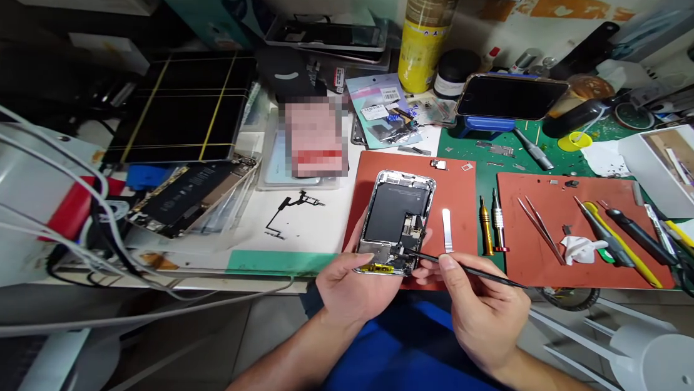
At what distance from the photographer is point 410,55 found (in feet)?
0.864

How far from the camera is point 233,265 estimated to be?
31.6cm

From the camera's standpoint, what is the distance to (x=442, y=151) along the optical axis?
0.997 feet

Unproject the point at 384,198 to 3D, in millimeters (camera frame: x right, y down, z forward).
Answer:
(45, 4, 235)

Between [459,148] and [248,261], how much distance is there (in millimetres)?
385

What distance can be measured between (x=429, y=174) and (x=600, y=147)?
32.9cm

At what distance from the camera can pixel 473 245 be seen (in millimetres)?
261

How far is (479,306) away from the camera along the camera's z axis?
0.162m

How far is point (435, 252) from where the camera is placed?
0.866ft

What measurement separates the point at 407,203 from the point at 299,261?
0.600 feet

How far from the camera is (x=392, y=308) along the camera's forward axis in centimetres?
42.0

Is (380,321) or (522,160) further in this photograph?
(380,321)

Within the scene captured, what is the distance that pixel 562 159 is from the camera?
0.269 metres

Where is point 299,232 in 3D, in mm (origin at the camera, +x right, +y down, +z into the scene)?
(-62, 67, 309)

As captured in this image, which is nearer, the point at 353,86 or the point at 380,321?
the point at 353,86

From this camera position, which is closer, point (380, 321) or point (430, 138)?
point (430, 138)

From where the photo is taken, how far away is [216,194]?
1.020ft

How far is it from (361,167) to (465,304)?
253mm

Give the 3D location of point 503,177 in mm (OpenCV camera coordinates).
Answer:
(254, -38, 275)

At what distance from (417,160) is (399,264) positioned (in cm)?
19.9

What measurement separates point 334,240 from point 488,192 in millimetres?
256
